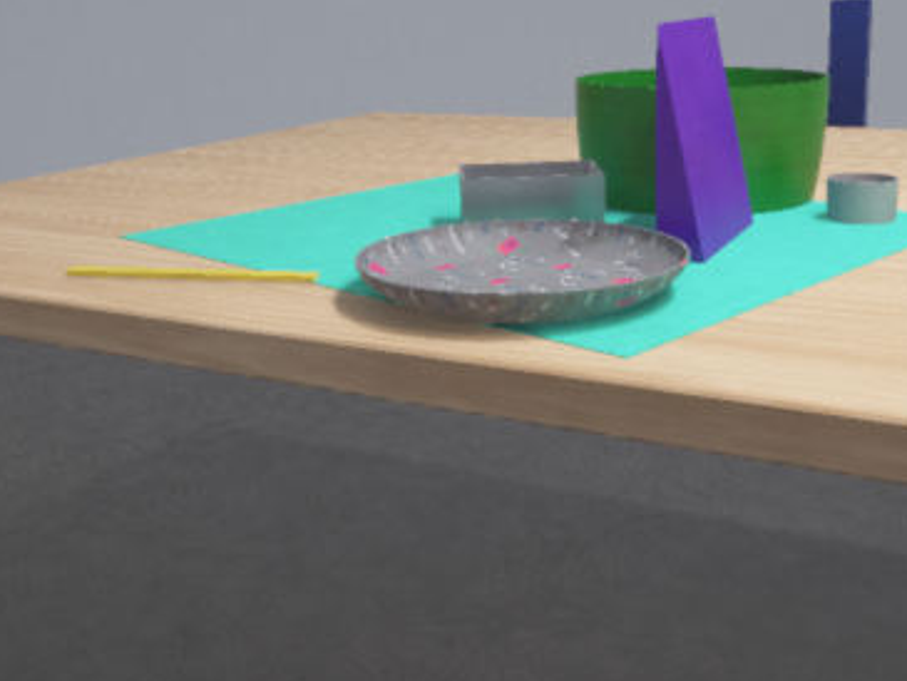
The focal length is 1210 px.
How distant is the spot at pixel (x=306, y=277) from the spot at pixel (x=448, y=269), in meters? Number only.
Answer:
0.087
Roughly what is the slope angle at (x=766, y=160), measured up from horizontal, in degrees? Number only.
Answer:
84
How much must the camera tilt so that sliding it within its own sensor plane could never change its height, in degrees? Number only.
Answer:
73
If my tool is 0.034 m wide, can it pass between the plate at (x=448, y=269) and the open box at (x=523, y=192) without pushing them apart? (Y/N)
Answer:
Y
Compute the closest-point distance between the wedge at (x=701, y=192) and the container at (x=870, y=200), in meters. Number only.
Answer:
0.056
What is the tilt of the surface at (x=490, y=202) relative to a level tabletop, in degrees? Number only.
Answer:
90
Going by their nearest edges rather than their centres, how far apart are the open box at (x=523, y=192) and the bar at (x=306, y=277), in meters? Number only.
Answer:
0.136
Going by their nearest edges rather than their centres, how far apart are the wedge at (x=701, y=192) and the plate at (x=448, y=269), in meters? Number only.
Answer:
0.014
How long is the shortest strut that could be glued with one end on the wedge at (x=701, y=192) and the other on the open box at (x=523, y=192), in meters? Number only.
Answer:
0.059
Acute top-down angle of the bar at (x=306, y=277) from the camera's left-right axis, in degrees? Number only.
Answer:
14
